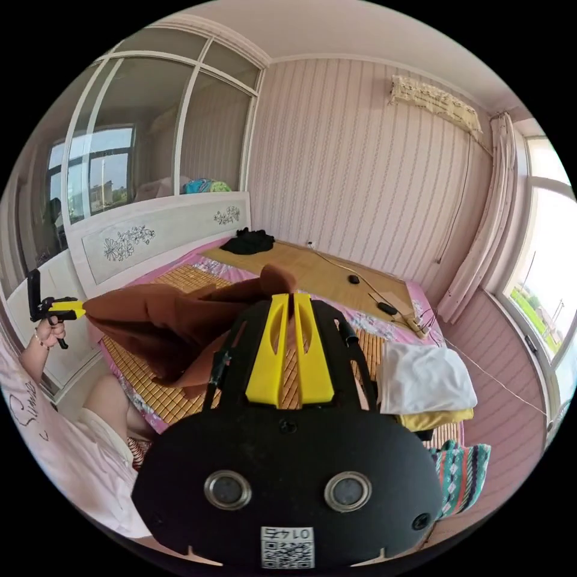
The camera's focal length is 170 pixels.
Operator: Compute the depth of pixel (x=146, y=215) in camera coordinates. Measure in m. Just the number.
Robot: 0.846
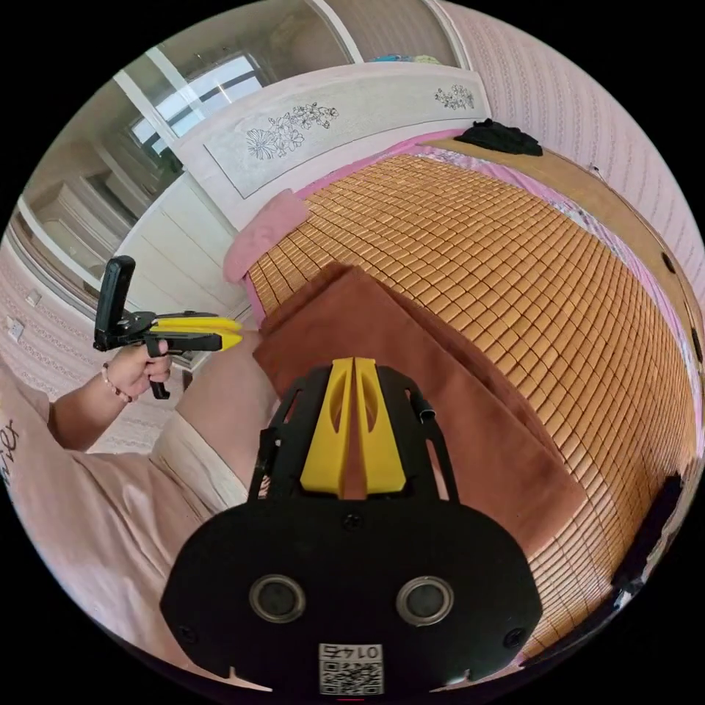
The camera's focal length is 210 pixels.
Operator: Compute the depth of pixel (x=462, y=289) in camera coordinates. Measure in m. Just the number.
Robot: 0.306
